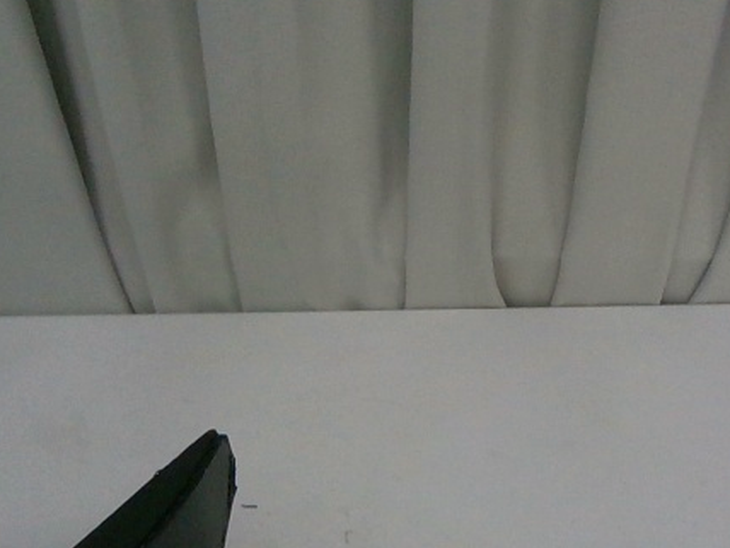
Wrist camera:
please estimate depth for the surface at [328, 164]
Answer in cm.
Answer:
Roughly 49.6 cm.
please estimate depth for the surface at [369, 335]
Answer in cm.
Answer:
Roughly 56.6 cm.
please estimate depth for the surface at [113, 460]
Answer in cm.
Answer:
Roughly 45.9 cm.
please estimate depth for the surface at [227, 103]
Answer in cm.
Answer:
Roughly 47.1 cm.
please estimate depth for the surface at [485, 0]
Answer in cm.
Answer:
Roughly 41.5 cm.
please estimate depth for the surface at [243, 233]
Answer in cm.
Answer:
Roughly 53.9 cm.
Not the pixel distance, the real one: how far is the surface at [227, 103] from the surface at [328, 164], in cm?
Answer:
Roughly 8.0 cm.
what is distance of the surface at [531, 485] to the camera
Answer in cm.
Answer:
Roughly 41.3 cm.
